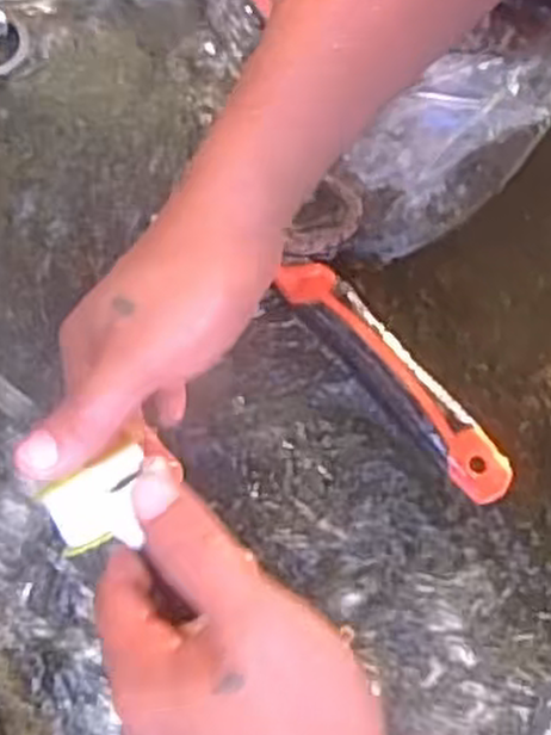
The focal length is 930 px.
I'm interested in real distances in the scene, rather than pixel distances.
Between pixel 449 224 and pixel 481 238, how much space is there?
0.023 metres

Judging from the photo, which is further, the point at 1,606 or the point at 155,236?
the point at 1,606

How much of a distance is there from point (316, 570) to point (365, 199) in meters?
0.218

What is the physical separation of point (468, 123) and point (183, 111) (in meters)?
0.174

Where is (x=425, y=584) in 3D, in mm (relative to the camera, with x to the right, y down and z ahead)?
(82, 119, 545)

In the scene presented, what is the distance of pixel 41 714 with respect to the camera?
1.714ft

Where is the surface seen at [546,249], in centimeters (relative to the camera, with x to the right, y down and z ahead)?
(16.5, -7.2, 57.7)

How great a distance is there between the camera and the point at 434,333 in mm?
567

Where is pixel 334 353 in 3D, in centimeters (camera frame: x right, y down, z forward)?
(3.5, -0.9, 55.9)

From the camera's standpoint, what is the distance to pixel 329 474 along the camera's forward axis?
0.548 metres

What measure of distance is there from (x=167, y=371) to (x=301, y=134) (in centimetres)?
10.2

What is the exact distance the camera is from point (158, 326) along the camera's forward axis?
33.7cm

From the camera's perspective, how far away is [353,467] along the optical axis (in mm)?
549

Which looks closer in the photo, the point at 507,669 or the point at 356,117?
the point at 356,117

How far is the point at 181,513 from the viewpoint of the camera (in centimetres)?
32.2

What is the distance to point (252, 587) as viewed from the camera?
0.310 metres

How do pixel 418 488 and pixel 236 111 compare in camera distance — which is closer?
pixel 236 111

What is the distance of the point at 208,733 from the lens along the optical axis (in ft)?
1.021

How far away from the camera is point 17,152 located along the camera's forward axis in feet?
1.836

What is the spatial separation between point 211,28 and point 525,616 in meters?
0.391
